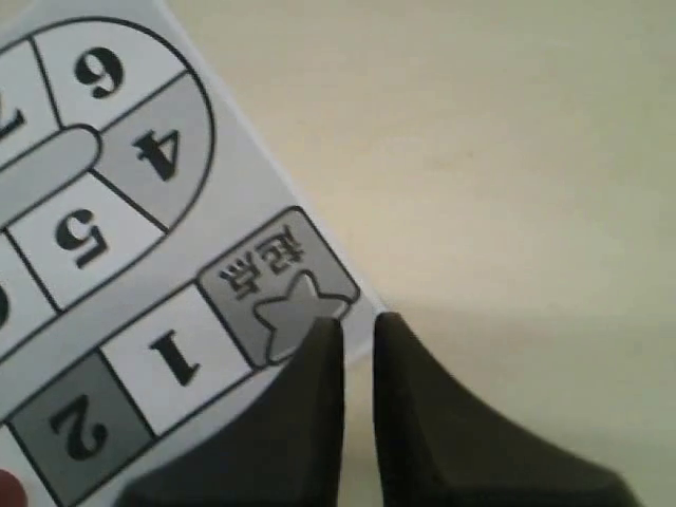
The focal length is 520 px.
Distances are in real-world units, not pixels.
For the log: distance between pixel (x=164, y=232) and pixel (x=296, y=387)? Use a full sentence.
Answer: The 3D distance between pixel (x=164, y=232) and pixel (x=296, y=387) comes to 0.151 meters.
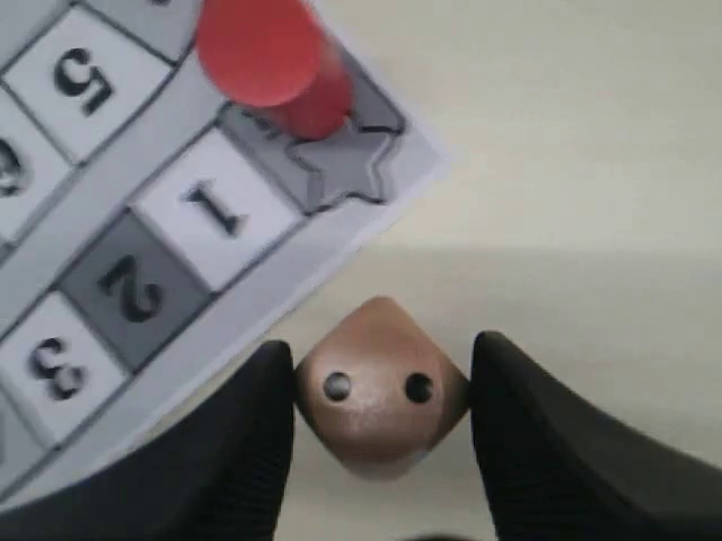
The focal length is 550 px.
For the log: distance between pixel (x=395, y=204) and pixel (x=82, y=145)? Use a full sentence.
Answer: The 3D distance between pixel (x=395, y=204) and pixel (x=82, y=145) comes to 0.118 meters.
